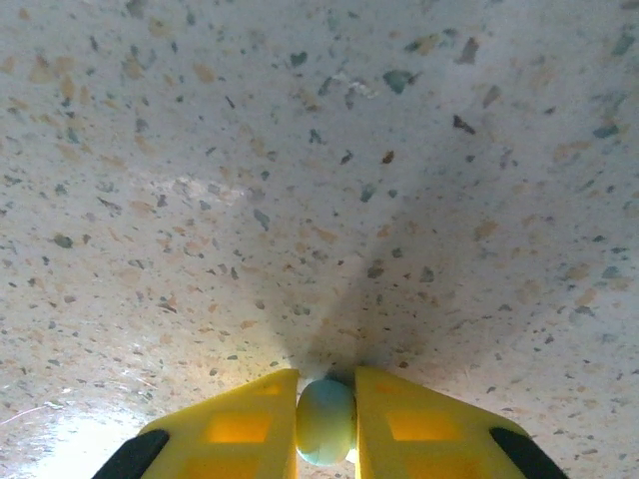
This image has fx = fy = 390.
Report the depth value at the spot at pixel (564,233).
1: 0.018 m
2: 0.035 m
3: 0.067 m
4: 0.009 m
3: 0.067 m
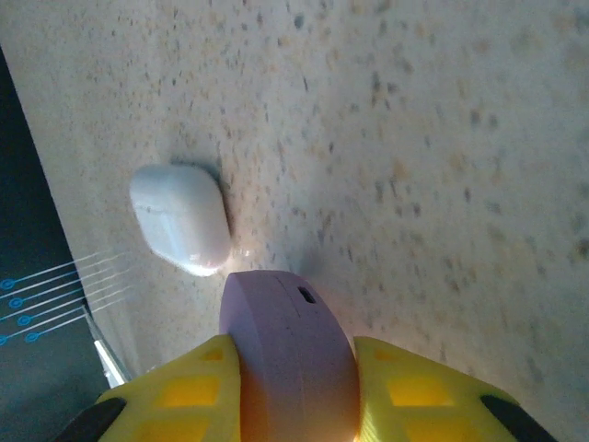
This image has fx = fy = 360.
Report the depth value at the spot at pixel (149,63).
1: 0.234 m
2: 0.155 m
2: 0.155 m
